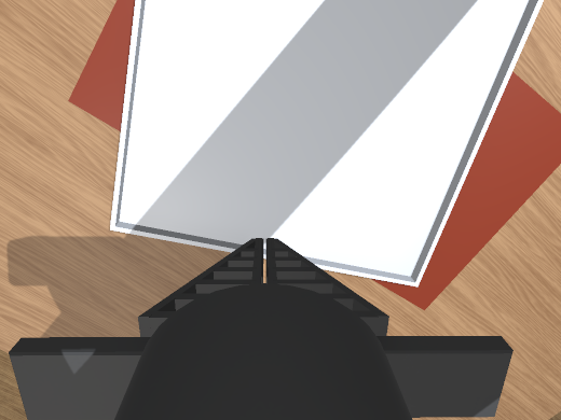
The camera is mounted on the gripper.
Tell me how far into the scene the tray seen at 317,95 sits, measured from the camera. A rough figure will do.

Somewhere near 324mm.

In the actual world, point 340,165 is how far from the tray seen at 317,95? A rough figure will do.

Around 65mm, point to point.

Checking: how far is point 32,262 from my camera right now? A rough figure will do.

363mm or so.

